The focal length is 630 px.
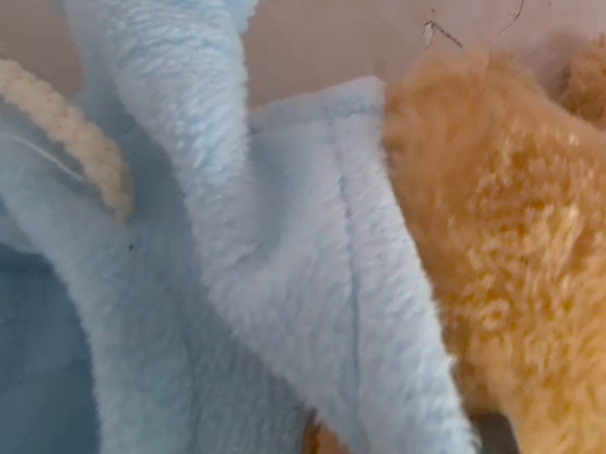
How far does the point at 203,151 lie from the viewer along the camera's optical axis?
0.098m

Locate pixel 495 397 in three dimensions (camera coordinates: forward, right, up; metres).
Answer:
(0.095, 0.029, -0.023)

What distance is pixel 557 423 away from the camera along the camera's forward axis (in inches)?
3.78

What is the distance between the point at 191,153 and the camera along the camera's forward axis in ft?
0.321

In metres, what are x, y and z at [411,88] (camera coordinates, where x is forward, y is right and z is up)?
(0.113, 0.020, 0.024)

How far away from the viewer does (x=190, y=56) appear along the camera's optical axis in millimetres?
101

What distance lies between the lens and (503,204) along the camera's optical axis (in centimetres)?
9.8

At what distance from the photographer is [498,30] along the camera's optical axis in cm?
20.8

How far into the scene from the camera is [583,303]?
96 millimetres

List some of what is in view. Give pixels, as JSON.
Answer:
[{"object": "cream cord", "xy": [55, 120]}]

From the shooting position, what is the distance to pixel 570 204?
0.097 meters
